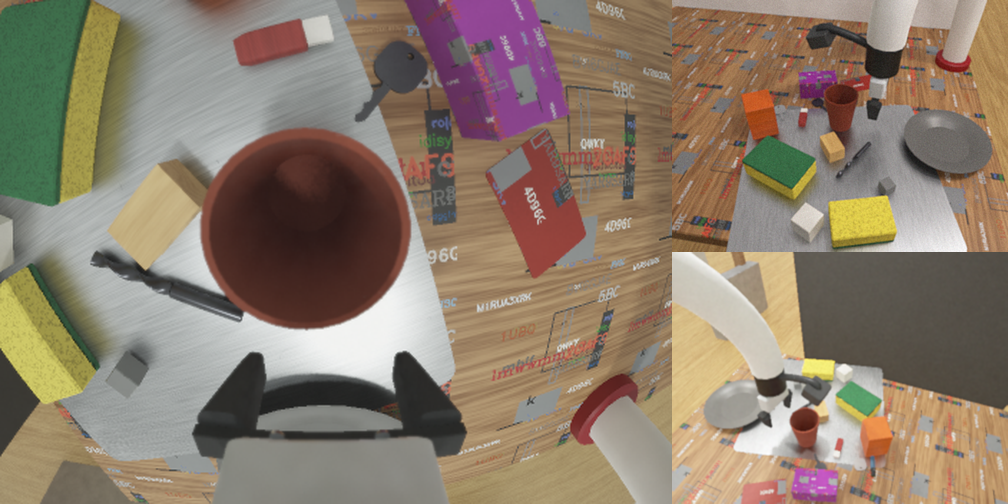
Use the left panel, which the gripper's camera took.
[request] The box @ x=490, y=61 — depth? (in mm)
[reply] The box @ x=490, y=61 sits about 121 millimetres away.
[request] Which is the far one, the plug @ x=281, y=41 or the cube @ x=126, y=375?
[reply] The cube is more distant.
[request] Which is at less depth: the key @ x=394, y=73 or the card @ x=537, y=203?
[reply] Closer: the key
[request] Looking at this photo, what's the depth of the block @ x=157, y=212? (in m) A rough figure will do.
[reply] 0.15 metres or so.
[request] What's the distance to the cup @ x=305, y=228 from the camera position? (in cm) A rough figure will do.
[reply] Depth: 18 centimetres.
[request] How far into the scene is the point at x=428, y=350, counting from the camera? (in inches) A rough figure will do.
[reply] The point at x=428, y=350 sits about 9 inches away.
